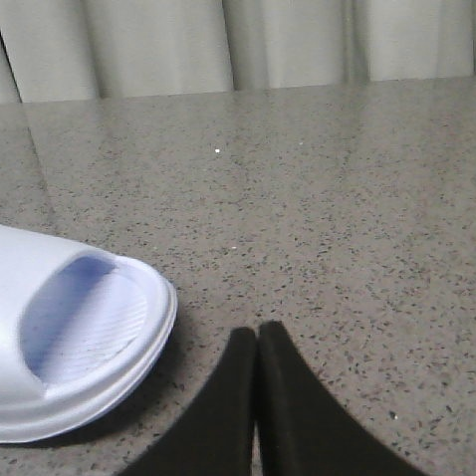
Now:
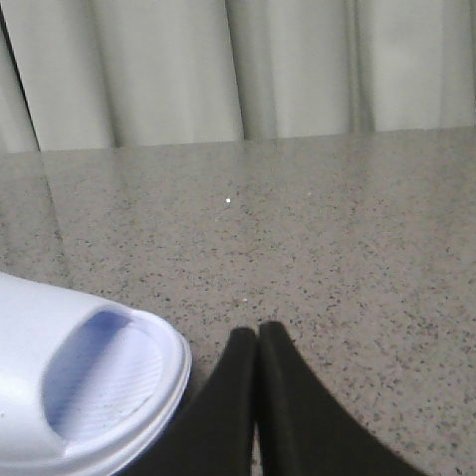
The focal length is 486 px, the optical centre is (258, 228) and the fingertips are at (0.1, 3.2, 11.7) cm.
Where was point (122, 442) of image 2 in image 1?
[105, 385]
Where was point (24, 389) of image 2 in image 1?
[0, 334]
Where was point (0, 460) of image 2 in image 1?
out of view
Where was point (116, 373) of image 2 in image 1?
[99, 319]
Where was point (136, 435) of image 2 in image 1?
[119, 378]
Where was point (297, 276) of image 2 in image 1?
[287, 224]
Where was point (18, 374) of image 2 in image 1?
out of view
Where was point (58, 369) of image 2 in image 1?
[39, 315]
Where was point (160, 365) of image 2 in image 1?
[145, 310]
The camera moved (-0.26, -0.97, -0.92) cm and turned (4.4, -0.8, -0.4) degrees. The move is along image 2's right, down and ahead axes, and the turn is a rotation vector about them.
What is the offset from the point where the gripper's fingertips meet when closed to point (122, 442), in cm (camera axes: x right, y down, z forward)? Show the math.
In image 1: (105, 385)
Lens distortion: small
With the camera's turn undone = (105, 385) rotated by (-4.4, 0.8, 0.4) degrees = (107, 425)
Shift in y = 425 - 442 = -17 px
Pixels from centre = 425 - 228 = 197 px
Depth = (focal length * move down - pixels from centre * move ahead) / shift = (486 * (-0.97) - 197 * (-0.92)) / (-17) = (-471.42 - (-181.24)) / (-17) = -290.18 / (-17) = 17.1 cm
Right of the camera: about -4.7 cm
Down from the camera: about 7.4 cm
From the fingertips = (right, down, depth) - fingertips = (-4.7, 7.4, 17.1) - (0.1, 3.2, 11.7) = (-4.8, 4.2, 5.4) cm
Would the fingertips close on that exact spot? no
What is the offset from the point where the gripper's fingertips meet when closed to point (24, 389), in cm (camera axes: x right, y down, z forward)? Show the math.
In image 1: (0, 334)
Lens distortion: small
With the camera's turn undone = (0, 334) rotated by (-4.4, 0.8, 0.4) degrees = (3, 371)
Shift in x = 3 - 24 = -21 px
Pixels from centre = 3 - 258 = -255 px
Depth = (focal length * move right - pixels from centre * move ahead) / shift = (486 * (-0.26) - (-255) * (-0.92)) / (-21) = (-126.36 - 234.6) / (-21) = -360.96 / (-21) = 17.2 cm
Right of the camera = (x - centre x) * depth / focal length = (24 - 258) * 17.2 / 486 = -8.3 cm
Down from the camera = (y - centre y) * depth / focal length = (389 - 228) * 17.2 / 486 = 5.7 cm
From the fingertips = (right, down, depth) - fingertips = (-8.3, 5.7, 17.2) - (0.1, 3.2, 11.7) = (-8.4, 2.5, 5.5) cm
Would the fingertips close on that exact spot? no
